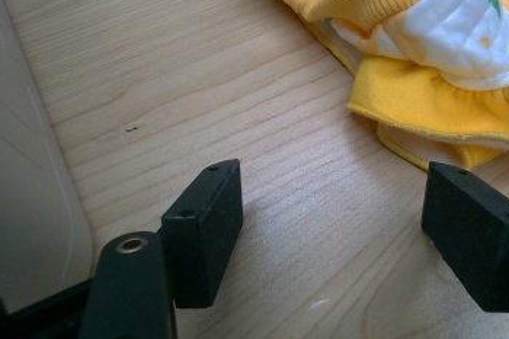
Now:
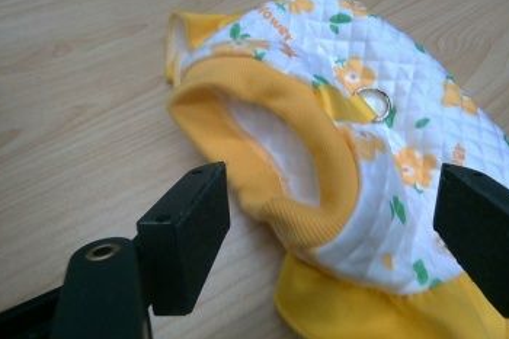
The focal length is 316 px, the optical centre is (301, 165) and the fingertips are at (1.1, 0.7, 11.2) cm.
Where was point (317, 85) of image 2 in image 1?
out of view
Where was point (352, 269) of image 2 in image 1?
[448, 37]
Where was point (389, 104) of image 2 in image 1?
out of view
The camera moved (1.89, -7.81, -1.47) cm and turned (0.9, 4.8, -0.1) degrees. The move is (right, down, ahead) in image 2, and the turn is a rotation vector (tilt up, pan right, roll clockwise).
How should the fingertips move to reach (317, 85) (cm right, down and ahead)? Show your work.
Same point in image 1: out of view, so can't triangulate
Depth ≈ 15.3 cm
Right of the camera = (x − centre x) × depth / focal length = (317 − 301) × 15.3 / 316 = 0.8 cm
Down from the camera = (y − centre y) × depth / focal length = (85 − 165) × 15.3 / 316 = -3.9 cm
Offset = (right, down, depth) − fingertips = (0.8, -3.9, 15.3) − (1.1, 0.7, 11.2) = (-0.3, -4.6, 4.1) cm
Between the fingers? no
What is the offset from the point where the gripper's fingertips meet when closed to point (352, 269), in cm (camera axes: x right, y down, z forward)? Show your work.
Same point in image 1: (448, 37)
Lens distortion: small
Corrected for the turn = (448, 37) rotated by (-0.9, -4.8, 0.1) degrees = (416, 47)
Disparity in y = 47 − 269 = -222 px
Pixels from centre = 47 − 165 = -118 px
Depth = (focal length × move down − pixels from centre × move ahead) / disparity = (316 × (-7.81) − (-118) × (-1.47)) / (-222) = (-2467.96 − 173.46) / (-222) = -2641.42 / (-222) = 11.9 cm
Right of the camera = (x − centre x) × depth / focal length = (352 − 301) × 11.9 / 316 = 1.9 cm
Down from the camera = (y − centre y) × depth / focal length = (269 − 165) × 11.9 / 316 = 3.9 cm
Offset = (right, down, depth) − fingertips = (1.9, 3.9, 11.9) − (1.1, 0.7, 11.2) = (0.8, 3.2, 0.7) cm
Between the fingers? no
